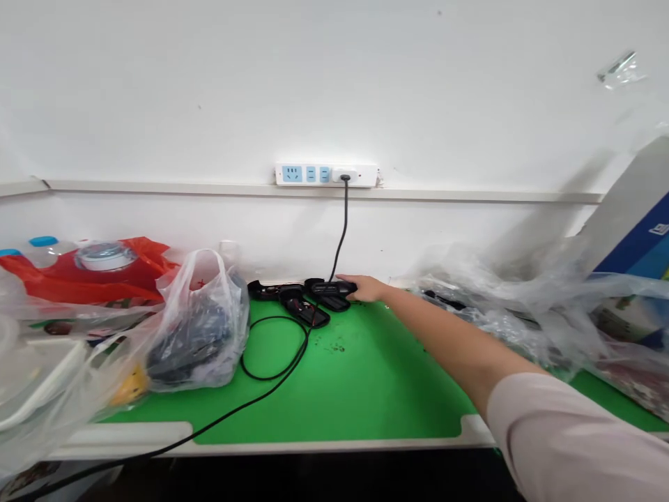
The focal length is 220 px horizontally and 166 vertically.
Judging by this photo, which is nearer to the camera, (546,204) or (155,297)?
(155,297)

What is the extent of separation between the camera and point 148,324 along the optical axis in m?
0.356

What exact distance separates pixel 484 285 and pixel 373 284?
225mm

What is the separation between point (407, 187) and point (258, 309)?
476 mm

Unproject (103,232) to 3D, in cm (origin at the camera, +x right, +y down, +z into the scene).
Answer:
(-55.9, -5.9, 51.7)

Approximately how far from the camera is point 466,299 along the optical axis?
532 mm

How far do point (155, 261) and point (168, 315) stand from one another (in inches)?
5.74

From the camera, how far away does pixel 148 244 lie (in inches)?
15.17

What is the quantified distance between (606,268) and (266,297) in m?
0.739

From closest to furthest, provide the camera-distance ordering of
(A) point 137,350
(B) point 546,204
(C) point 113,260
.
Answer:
(A) point 137,350 → (C) point 113,260 → (B) point 546,204

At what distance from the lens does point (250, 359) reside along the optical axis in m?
0.384

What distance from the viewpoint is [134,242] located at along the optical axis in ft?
1.287

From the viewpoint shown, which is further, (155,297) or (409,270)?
(409,270)

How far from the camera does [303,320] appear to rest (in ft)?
1.525

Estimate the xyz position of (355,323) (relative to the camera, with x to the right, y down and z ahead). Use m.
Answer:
(0.046, 0.210, 0.482)

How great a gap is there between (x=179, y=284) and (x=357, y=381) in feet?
1.178

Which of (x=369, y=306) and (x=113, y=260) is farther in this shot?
(x=369, y=306)

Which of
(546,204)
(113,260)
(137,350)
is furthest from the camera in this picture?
(546,204)

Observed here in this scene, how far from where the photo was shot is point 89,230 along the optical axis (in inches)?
20.43

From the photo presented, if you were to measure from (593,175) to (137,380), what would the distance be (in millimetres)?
944

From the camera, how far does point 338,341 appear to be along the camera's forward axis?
434 mm

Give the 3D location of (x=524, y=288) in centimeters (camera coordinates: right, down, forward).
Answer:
(37.7, 10.0, 44.6)

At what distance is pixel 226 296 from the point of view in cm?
39.0
